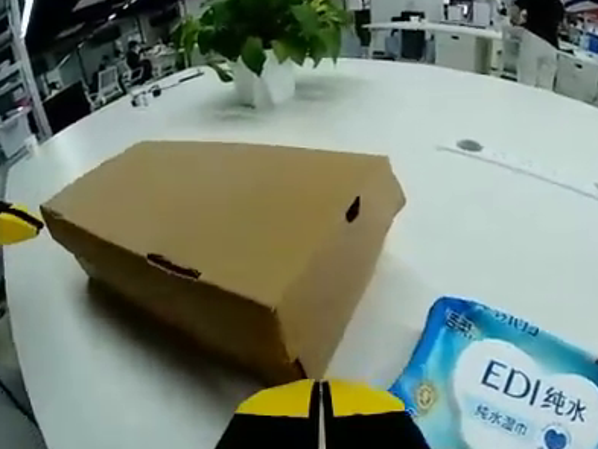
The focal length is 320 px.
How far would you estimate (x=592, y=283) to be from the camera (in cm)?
19.7

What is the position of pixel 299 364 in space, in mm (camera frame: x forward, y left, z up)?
(154, 1, -72)

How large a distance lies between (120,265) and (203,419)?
4.58 inches

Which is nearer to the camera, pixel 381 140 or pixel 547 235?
pixel 547 235

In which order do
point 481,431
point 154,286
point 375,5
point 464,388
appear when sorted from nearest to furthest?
point 481,431, point 464,388, point 154,286, point 375,5

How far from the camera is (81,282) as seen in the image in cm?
31.2

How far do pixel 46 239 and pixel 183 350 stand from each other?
38.5 cm

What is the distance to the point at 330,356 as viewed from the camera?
0.643ft

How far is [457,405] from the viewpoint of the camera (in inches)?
5.20

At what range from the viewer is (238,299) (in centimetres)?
13.2

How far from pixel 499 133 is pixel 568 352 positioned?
1.405 feet

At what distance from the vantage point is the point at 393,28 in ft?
9.590

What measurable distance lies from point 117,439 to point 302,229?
20.6cm

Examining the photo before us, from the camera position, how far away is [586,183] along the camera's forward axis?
31.1 cm

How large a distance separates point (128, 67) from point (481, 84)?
19.113 ft

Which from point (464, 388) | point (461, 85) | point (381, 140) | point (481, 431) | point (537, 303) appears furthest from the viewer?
point (461, 85)

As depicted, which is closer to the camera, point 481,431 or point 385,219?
point 481,431

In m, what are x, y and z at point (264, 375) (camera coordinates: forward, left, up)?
(0.190, 0.024, -0.096)

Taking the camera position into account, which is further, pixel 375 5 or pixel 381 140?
pixel 375 5

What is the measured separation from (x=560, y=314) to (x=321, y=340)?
0.199m

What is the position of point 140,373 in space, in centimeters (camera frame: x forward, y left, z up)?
(21.3, 12.8, -11.6)

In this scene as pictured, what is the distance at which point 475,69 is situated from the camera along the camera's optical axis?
2410 mm

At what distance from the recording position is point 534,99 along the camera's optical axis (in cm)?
59.1
